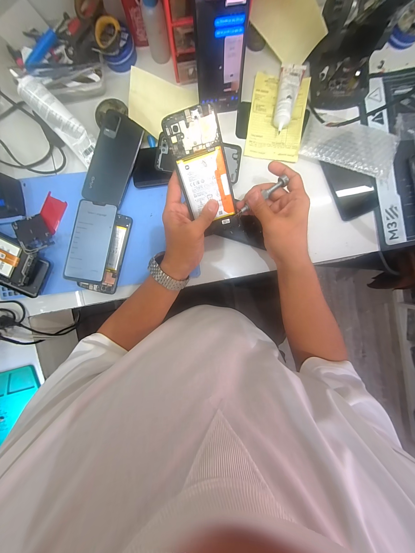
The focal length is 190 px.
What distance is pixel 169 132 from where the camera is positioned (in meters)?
0.25

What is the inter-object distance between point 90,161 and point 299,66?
1.416 feet

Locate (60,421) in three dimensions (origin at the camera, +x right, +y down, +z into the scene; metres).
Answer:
(-0.142, 0.140, 0.181)

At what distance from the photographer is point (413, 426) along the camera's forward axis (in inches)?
46.89

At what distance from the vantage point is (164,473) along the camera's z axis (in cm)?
14.3

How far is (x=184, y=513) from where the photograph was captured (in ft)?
0.41

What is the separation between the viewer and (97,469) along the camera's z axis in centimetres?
14.7

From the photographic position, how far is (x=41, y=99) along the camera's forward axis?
0.30 metres

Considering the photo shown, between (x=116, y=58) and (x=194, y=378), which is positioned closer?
(x=194, y=378)

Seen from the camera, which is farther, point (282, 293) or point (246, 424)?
point (282, 293)

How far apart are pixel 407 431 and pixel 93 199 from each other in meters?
2.06

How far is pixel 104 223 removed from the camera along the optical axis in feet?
1.11

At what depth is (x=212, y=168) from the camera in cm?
27.1

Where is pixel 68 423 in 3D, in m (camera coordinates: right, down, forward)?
(-0.133, 0.141, 0.179)

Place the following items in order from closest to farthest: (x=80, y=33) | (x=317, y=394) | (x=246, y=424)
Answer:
(x=246, y=424), (x=317, y=394), (x=80, y=33)

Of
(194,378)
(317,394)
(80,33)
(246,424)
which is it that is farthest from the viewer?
(80,33)

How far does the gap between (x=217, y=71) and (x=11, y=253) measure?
0.47 metres

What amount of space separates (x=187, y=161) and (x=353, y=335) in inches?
54.37

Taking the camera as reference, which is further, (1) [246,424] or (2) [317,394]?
(2) [317,394]

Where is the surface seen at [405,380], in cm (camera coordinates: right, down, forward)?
(126.6, 66.8, 119.8)

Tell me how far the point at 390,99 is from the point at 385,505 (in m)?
0.61

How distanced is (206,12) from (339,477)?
55.4 centimetres

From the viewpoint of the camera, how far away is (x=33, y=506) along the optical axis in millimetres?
134
